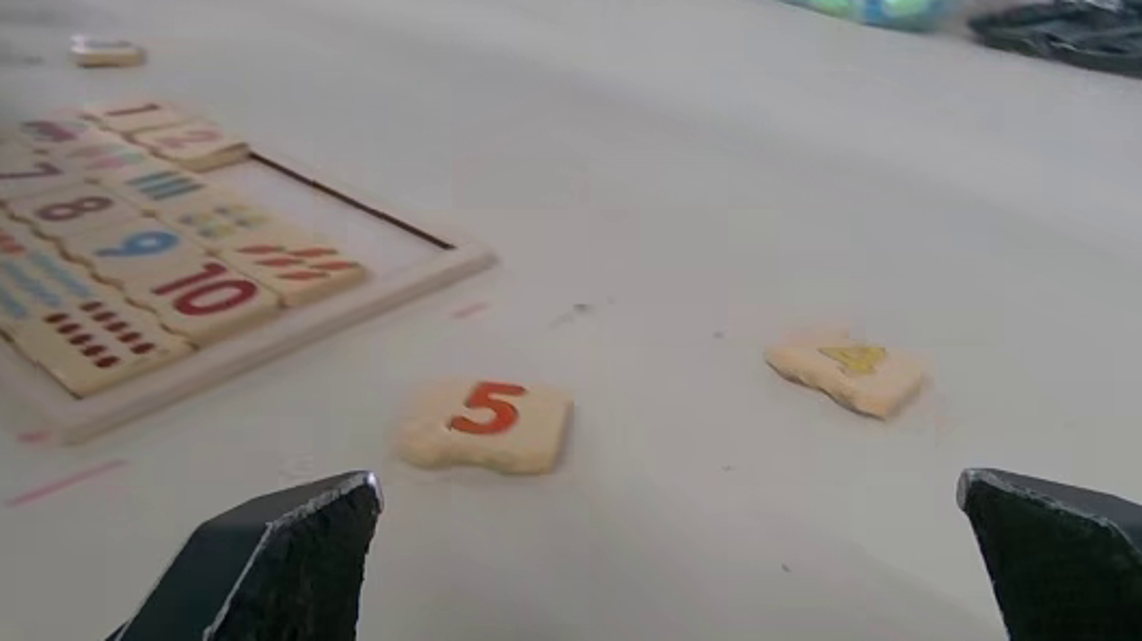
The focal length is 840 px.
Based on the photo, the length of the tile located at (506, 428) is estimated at 3.7 centimeters.
